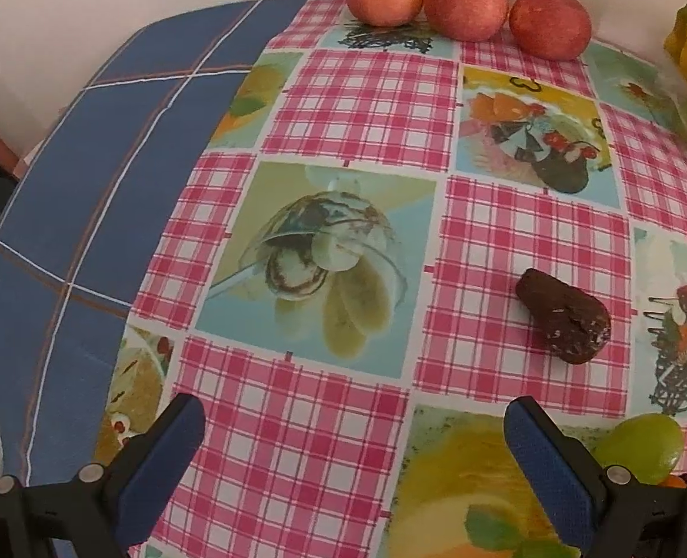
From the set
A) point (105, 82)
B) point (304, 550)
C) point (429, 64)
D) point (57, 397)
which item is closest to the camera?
point (304, 550)

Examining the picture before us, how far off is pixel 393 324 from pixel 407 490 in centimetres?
8.1

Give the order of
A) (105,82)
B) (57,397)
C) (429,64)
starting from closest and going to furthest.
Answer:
(57,397)
(429,64)
(105,82)

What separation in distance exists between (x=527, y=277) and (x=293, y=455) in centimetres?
14.2

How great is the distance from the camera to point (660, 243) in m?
0.165

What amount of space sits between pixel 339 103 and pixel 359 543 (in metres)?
0.266

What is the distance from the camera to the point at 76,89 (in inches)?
20.14

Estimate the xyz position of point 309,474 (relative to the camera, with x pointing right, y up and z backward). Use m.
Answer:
(-0.017, -0.092, -0.152)

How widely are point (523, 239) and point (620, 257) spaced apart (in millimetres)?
67

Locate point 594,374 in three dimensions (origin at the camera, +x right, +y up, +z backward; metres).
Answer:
(0.131, -0.049, -0.150)

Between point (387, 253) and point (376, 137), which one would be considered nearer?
point (387, 253)

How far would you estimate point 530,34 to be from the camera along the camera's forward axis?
224mm

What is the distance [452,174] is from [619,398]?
160 millimetres

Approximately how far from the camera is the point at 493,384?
158 mm

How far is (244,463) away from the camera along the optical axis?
15.7 cm

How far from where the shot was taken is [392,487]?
0.146 meters

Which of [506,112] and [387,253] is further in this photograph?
[506,112]

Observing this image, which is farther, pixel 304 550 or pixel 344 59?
pixel 344 59

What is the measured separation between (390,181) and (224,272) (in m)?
0.109

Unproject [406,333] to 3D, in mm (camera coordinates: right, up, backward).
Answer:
(30, -26, -173)

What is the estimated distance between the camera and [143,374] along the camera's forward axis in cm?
18.1

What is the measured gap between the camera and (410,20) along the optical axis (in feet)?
0.895

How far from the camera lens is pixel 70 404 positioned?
179mm
